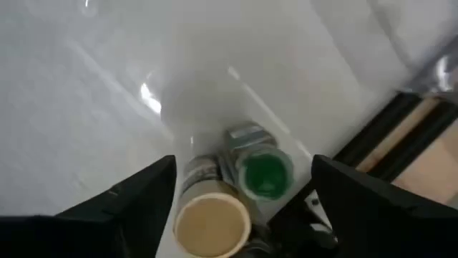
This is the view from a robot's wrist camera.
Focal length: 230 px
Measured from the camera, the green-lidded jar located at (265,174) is 0.198 m away.
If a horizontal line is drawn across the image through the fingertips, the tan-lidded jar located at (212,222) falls below it.
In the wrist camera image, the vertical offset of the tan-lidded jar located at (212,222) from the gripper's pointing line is 0.076 m down.
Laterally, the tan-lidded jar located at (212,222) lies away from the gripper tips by 0.022 m left.
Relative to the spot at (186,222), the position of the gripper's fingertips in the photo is higher.
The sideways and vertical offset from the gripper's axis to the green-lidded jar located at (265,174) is 0.022 m right and 0.051 m down.
